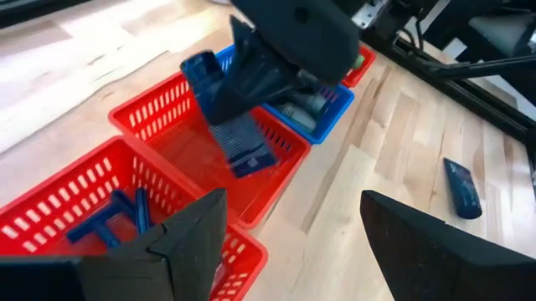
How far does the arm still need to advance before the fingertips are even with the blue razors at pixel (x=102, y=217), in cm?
9.1cm
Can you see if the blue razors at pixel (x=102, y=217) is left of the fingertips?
yes
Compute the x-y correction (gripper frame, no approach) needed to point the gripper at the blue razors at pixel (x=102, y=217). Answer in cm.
14.7cm to the left and 6.9cm down
